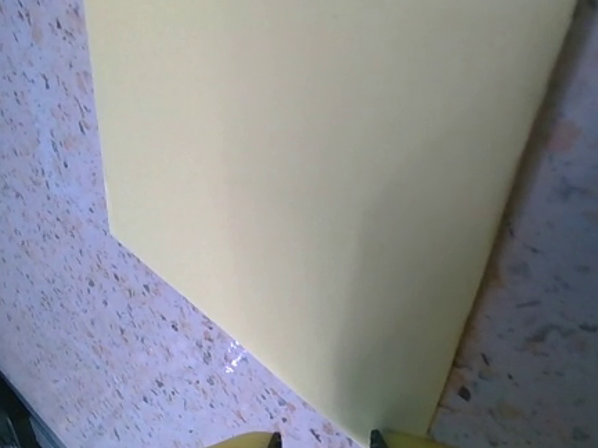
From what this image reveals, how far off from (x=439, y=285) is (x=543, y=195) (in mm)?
19

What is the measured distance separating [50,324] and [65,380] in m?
0.030

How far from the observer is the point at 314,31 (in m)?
0.072

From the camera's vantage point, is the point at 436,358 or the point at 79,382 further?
the point at 79,382

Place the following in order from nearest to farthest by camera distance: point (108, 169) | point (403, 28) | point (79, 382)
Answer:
1. point (403, 28)
2. point (108, 169)
3. point (79, 382)

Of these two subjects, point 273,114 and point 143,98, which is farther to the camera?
point 143,98

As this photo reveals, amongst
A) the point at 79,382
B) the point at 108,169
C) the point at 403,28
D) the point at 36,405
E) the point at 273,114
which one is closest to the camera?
the point at 403,28

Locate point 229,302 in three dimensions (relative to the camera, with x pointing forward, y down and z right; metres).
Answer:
(0.111, 0.016, -0.014)

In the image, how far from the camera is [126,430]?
0.192 m

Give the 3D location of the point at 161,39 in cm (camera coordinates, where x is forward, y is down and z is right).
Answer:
(9.8, -3.2, -2.4)

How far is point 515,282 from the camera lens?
0.063 metres

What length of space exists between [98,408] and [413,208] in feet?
0.592

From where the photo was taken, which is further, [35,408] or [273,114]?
[35,408]

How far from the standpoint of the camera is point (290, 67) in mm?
78

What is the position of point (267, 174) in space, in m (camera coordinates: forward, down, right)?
(0.090, -0.008, -0.005)

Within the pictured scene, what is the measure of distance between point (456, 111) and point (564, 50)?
0.013 metres

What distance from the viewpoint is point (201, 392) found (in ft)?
0.445

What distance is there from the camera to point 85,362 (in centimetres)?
20.0

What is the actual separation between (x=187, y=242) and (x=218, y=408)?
45mm

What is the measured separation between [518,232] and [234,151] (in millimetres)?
51

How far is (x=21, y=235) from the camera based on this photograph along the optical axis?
0.201 meters

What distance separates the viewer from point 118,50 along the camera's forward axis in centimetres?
10.9

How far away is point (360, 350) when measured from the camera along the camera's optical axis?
87mm
